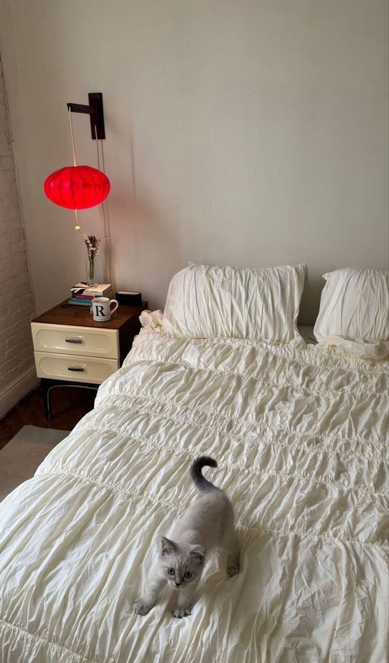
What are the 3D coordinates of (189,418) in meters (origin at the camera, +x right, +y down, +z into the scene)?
(-0.02, 0.30, 1.61)

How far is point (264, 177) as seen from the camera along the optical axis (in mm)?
2348

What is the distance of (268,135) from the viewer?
2277 millimetres

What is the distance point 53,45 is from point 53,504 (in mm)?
2261

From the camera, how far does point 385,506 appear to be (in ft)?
4.00

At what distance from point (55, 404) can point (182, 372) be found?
3.83ft

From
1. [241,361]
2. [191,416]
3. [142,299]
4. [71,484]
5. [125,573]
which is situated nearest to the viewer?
[125,573]

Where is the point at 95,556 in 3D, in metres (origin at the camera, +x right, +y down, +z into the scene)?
(-0.22, 0.51, 1.06)

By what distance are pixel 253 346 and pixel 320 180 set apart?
90 cm

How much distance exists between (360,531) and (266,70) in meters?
2.00

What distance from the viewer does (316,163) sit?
227 cm

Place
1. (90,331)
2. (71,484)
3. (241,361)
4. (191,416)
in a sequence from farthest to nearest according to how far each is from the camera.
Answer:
(90,331)
(241,361)
(191,416)
(71,484)

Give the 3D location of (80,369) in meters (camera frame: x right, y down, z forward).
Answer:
(-0.58, 0.19, 2.41)

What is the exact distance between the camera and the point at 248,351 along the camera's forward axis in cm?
202

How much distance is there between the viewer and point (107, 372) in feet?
7.83

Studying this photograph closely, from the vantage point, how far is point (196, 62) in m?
2.25

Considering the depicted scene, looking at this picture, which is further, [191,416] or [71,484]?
[191,416]

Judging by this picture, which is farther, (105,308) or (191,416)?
(105,308)

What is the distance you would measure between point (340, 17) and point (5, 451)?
2533 millimetres

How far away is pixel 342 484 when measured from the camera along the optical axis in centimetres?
131

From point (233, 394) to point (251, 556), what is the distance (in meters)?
0.74

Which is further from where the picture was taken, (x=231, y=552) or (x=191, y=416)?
(x=191, y=416)

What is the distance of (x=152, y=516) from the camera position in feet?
3.81
